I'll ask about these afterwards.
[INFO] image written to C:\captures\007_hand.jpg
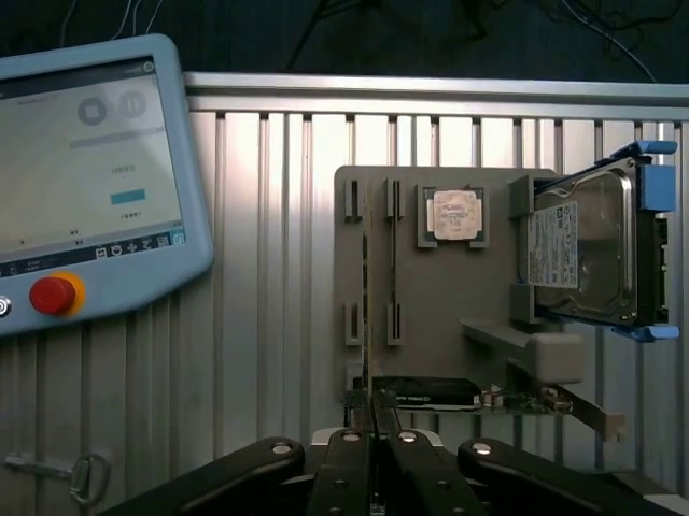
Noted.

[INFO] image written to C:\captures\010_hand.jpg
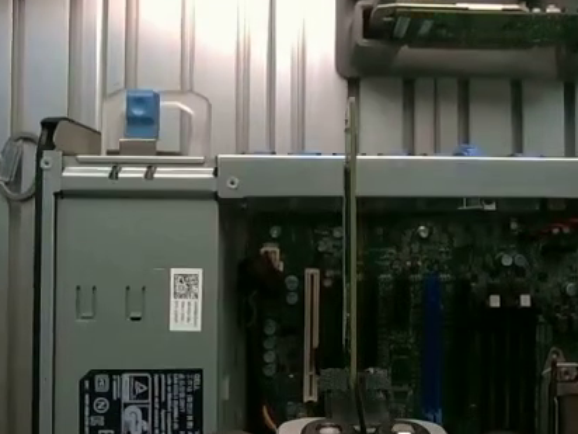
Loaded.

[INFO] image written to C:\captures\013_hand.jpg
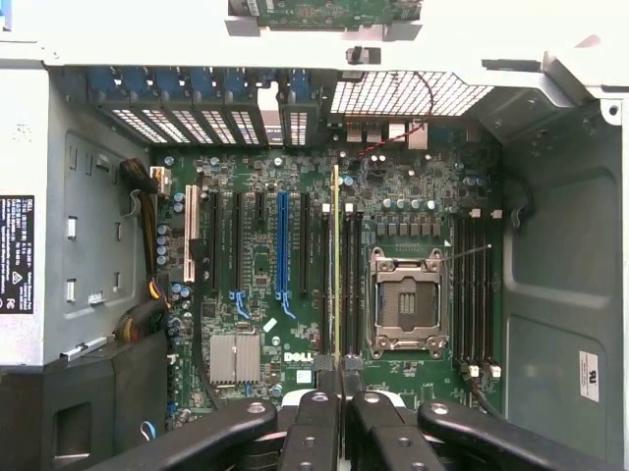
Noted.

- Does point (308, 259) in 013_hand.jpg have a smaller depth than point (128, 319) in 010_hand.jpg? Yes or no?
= no
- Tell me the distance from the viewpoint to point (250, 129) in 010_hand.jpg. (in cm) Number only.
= 39.0
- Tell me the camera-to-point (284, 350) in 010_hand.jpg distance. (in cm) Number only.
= 37.5
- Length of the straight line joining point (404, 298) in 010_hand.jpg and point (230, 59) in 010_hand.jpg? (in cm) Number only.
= 20.5
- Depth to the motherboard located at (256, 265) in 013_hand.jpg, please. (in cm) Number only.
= 35.7
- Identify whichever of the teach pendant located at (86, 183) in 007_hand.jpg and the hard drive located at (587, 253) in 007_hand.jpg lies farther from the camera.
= teach pendant
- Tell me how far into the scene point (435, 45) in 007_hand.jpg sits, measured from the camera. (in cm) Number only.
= 124.0
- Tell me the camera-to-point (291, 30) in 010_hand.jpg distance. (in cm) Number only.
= 39.0
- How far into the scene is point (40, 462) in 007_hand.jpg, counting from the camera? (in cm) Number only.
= 37.4
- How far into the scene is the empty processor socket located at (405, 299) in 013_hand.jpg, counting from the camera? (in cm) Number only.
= 35.8
